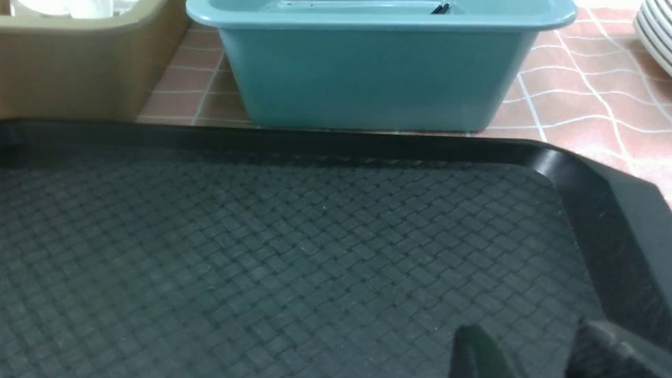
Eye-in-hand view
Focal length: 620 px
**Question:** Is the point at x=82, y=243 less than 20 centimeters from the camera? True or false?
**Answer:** False

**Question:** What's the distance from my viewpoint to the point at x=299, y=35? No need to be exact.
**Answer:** Roughly 38 centimeters.

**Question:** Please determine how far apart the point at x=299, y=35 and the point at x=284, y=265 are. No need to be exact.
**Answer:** Best guess: 14 centimeters.

